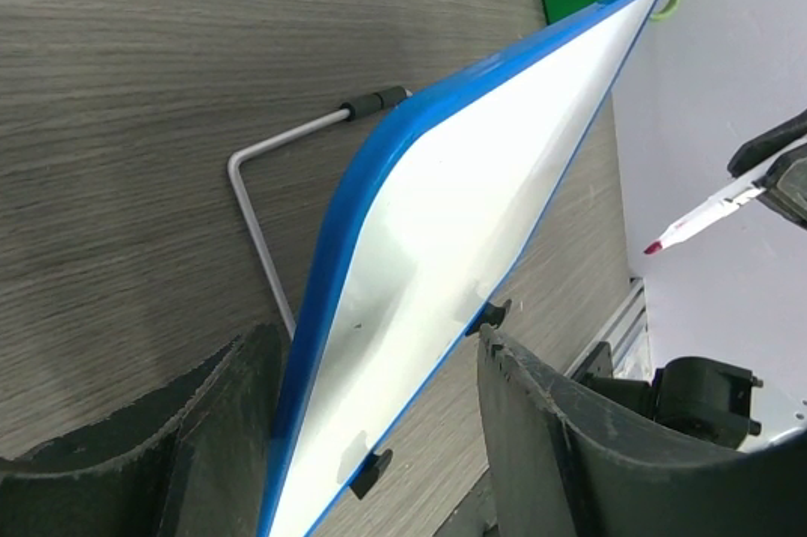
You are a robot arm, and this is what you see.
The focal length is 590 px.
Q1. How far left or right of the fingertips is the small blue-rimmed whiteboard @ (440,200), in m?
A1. 0.015 metres to the right

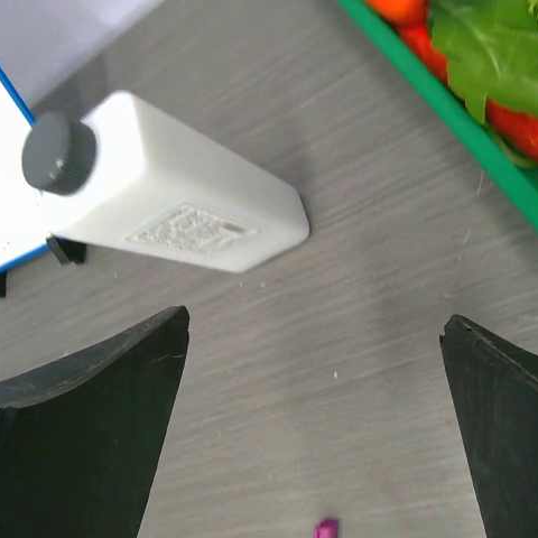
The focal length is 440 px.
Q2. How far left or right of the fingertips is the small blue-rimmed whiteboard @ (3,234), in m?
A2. 0.325 metres to the left

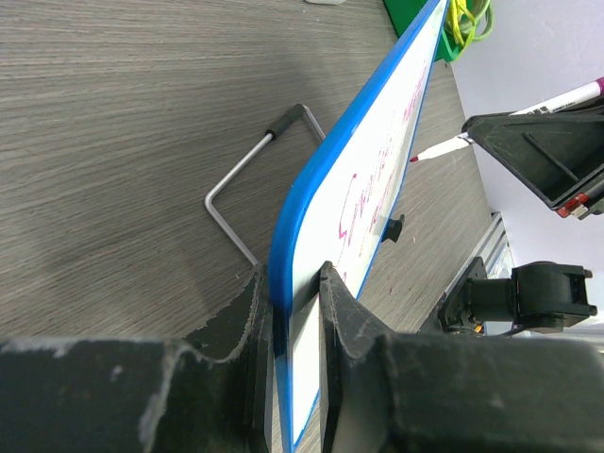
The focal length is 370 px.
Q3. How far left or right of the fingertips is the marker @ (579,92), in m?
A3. 0.193 metres to the right

